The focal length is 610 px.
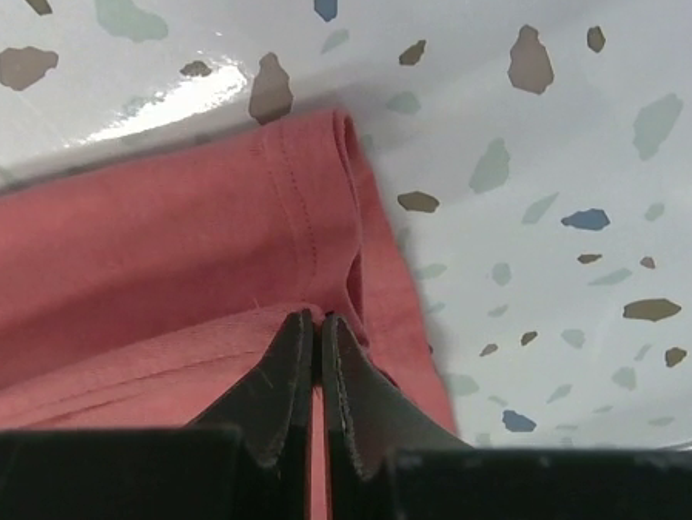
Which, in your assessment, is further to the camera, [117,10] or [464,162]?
[464,162]

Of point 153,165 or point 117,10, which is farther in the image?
point 153,165

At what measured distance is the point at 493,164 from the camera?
0.193 m

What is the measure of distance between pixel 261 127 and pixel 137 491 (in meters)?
0.161

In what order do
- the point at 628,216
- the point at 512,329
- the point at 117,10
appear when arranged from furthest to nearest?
the point at 512,329 → the point at 628,216 → the point at 117,10

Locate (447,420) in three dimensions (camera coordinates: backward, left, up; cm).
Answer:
(-27.9, -4.6, -7.3)

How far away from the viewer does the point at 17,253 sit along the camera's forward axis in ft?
0.689

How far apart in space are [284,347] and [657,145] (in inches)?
5.44

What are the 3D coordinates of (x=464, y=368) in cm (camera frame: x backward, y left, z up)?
(-26.1, -5.0, -4.6)

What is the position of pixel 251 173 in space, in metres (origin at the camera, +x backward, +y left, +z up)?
(-0.187, 0.029, 0.027)

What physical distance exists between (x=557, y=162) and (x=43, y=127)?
0.161 meters

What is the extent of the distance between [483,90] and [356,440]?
0.130 meters

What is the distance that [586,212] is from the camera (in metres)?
0.205

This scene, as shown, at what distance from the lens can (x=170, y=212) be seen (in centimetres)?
19.8

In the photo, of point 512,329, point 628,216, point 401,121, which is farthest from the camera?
point 512,329

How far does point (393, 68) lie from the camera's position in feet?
0.564

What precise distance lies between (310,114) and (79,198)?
0.082 meters

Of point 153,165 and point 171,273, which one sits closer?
point 153,165

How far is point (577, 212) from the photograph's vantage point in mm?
205

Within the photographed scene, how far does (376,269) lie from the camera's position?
21.4 cm

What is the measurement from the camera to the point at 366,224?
0.202m

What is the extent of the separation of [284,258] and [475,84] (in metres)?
0.082

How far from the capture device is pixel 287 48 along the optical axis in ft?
0.551
